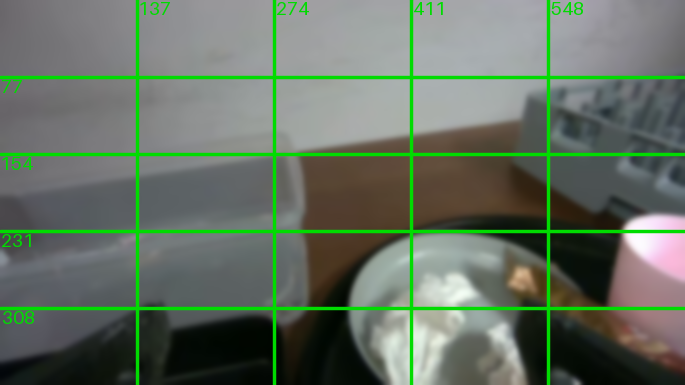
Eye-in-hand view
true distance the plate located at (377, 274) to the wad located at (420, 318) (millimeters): 74
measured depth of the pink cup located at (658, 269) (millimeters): 211
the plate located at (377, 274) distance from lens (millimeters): 327
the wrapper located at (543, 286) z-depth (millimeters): 275
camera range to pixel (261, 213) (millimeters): 451
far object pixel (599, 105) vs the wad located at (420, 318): pixel (599, 105)
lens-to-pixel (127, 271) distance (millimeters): 277
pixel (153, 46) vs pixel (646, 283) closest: pixel (646, 283)
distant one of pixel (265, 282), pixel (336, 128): pixel (336, 128)
